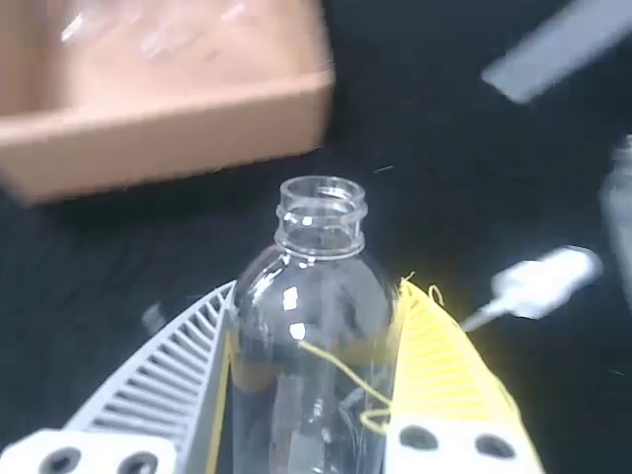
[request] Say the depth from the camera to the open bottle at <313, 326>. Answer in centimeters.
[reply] about 10.2 centimeters
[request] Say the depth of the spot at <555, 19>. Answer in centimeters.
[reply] about 32.1 centimeters
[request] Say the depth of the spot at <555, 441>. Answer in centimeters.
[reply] about 20.5 centimeters
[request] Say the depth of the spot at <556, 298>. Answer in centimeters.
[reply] about 23.3 centimeters
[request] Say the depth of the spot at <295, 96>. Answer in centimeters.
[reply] about 22.0 centimeters
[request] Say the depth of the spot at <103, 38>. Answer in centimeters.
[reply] about 30.3 centimeters
